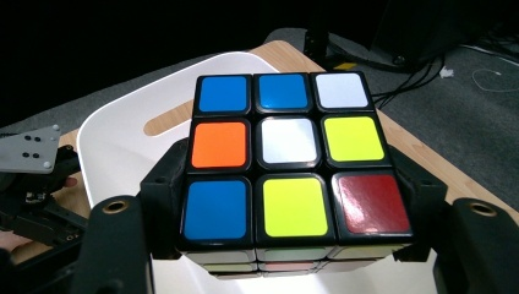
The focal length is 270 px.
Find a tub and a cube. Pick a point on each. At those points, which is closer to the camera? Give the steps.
Tub: pixel (123, 141), depth: about 26.8 cm
Cube: pixel (288, 159), depth: about 7.7 cm
Depths: 7.7 < 26.8
Answer: cube
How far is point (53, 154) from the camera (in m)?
0.247
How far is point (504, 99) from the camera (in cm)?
121.4
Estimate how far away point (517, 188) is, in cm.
96.9
